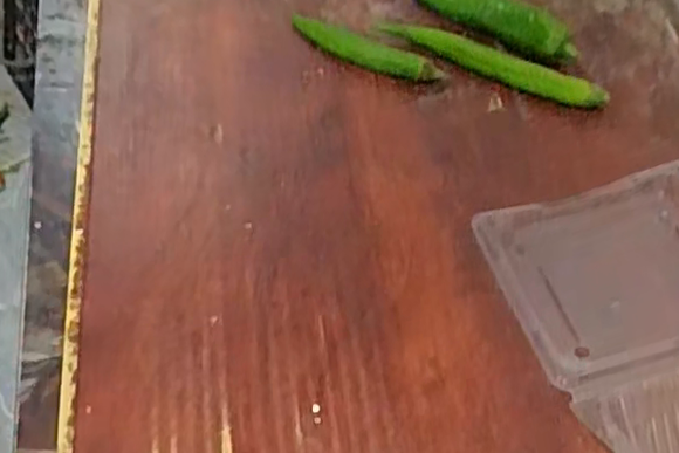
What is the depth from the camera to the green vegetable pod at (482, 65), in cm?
51.0
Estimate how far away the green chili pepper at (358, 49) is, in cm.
52.0
